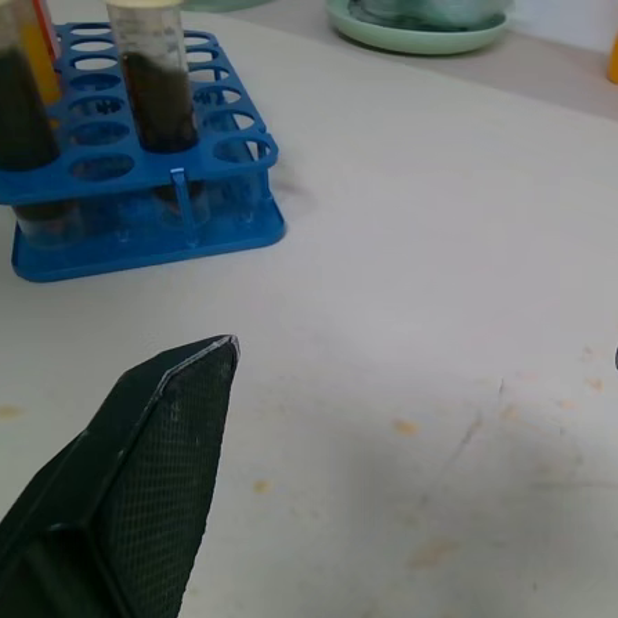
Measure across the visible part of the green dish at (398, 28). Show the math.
Actual size ≈ 17.5 cm
Endpoints: (330, 22), (497, 38)
Size in pixels = √((497 − 330)² + (38 − 22)²) = 168 px
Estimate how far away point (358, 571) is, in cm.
16.6
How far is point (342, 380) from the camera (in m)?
0.220
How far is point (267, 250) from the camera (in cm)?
28.4
